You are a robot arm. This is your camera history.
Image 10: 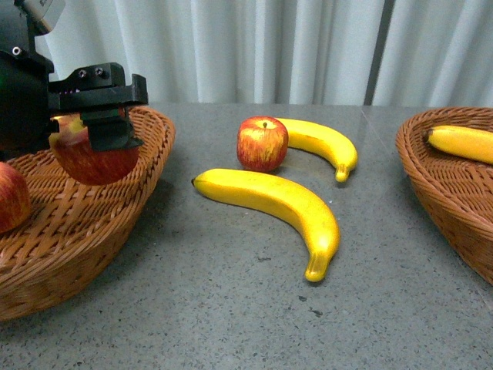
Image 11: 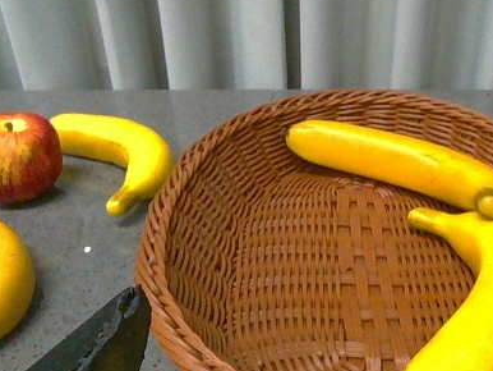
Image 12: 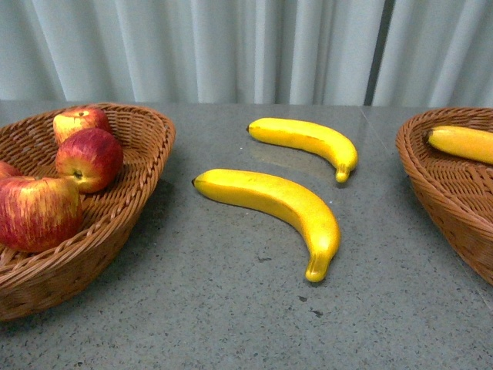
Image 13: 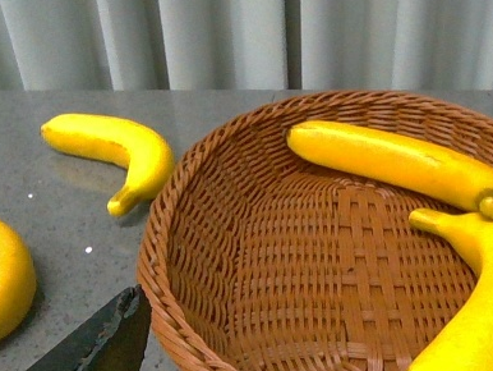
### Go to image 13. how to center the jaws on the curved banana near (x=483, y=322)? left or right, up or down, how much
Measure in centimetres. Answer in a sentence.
You point straight at the curved banana near (x=483, y=322) after moving 8.0 centimetres right and 11.0 centimetres down.

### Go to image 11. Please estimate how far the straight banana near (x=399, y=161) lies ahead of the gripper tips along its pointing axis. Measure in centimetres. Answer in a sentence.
Along where the gripper points, the separation between its tips and the straight banana near (x=399, y=161) is 26.5 centimetres.

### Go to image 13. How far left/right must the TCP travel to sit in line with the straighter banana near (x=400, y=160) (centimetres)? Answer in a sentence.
Compared with the fingertips, the straighter banana near (x=400, y=160) sits off to the side by 6.8 centimetres right.

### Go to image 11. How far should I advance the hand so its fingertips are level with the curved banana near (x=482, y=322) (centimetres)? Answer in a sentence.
The remaining forward travel before the fingers are even with the curved banana near (x=482, y=322) is 10.0 centimetres.

